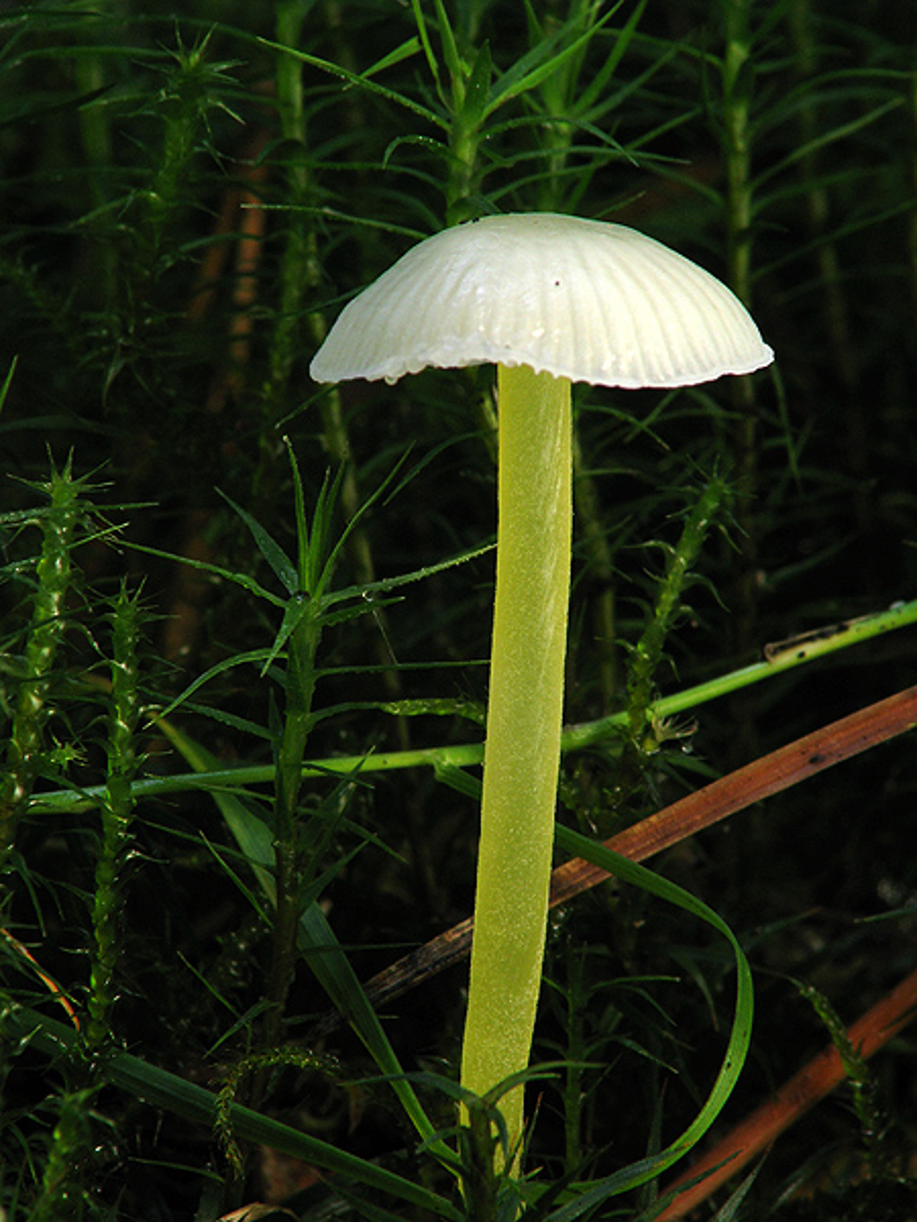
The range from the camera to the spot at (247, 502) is 0.146 m.
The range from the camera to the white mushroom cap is 0.099 m.
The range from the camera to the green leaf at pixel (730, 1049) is 0.112 m.
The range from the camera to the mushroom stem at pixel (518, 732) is 0.110 m.
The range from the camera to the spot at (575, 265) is 0.101 m.
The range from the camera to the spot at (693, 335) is 0.103 m.
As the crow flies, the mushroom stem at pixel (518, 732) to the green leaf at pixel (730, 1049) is 0.026 m.
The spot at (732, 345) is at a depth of 0.105 m.
